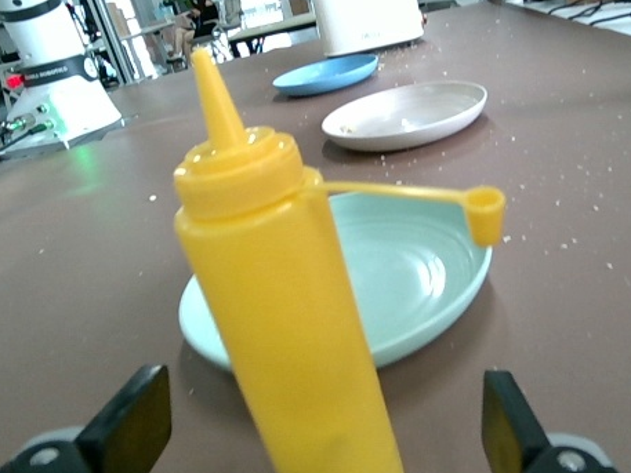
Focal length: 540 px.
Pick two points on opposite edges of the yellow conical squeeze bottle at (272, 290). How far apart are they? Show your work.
True size ≈ 4.2 cm
Edge pixels: (213, 314), (342, 262)
Apparent size = √((342 - 213)² + (314 - 262)²) = 139 px
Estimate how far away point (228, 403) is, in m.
0.281
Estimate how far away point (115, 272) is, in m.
0.458
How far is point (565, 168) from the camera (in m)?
0.452
